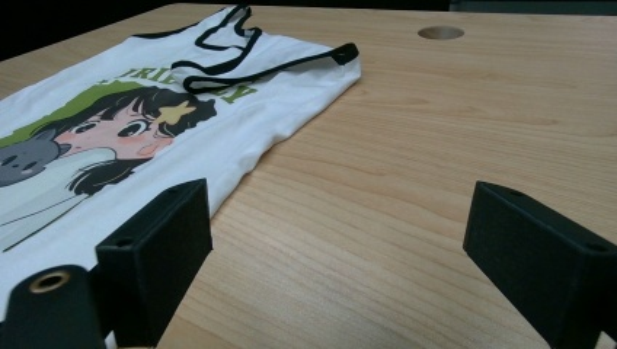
range to the spot at (x=399, y=157) = 19.7 cm
measured depth of the spot at (x=227, y=211) = 17.8 cm
the spot at (x=339, y=149) depth value = 21.1 cm
more remote of the spot at (x=207, y=301) and the spot at (x=335, y=165) = the spot at (x=335, y=165)
camera depth of the spot at (x=357, y=218) = 16.3 cm
range to the spot at (x=211, y=211) = 17.5 cm
the spot at (x=357, y=218) to the spot at (x=335, y=165) straight line = 4.6 cm
